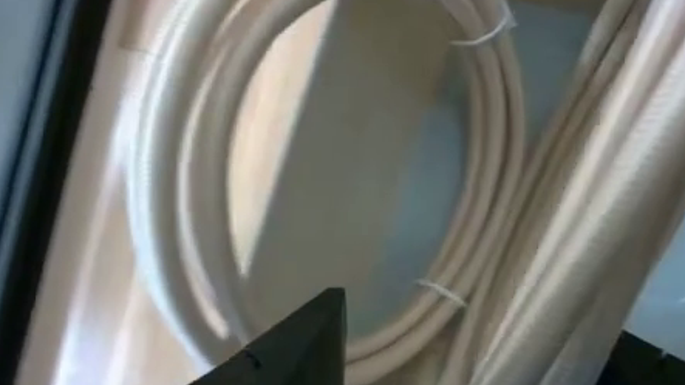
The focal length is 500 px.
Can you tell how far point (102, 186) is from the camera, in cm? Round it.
26 centimetres

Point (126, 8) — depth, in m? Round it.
0.27 metres

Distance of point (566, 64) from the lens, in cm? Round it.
18 centimetres

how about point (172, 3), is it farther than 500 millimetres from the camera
no

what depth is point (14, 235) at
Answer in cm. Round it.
26 centimetres

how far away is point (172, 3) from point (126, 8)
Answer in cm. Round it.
3 centimetres

